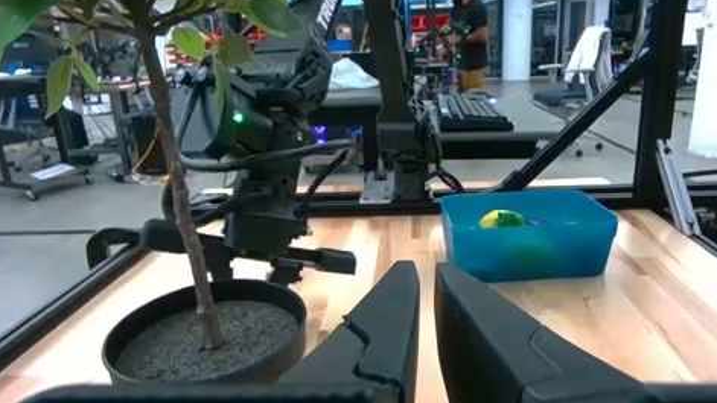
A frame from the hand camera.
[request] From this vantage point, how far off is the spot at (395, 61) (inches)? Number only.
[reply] 26.2
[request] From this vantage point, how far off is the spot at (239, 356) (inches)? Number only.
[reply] 14.1
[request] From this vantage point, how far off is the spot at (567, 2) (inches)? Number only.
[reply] 166.8
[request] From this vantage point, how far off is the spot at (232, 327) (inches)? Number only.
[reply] 15.7
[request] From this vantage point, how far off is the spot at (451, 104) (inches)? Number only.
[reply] 73.8
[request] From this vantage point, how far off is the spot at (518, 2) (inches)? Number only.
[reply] 166.5
